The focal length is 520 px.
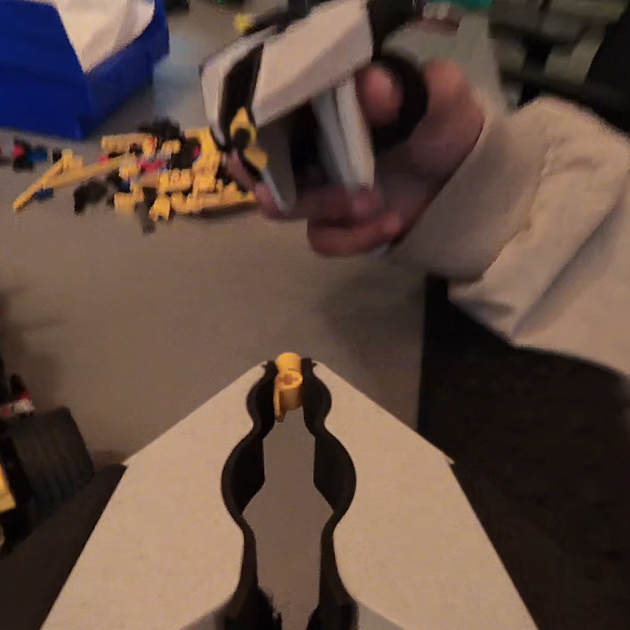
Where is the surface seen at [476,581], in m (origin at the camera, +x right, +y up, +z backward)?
(0.023, -0.038, -0.068)

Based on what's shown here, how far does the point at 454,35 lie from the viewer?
1.039 m

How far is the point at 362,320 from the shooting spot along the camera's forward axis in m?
0.338

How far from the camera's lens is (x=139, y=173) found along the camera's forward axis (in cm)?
44.2

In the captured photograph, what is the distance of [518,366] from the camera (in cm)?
28.4

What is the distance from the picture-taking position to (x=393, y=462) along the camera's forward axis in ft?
0.305

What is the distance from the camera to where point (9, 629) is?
59 millimetres

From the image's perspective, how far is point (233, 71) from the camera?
17.6 cm

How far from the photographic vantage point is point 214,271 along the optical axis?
359 mm

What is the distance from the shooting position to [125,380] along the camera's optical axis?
0.267 metres

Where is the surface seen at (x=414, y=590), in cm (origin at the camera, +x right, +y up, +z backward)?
(1.4, -3.9, -6.6)
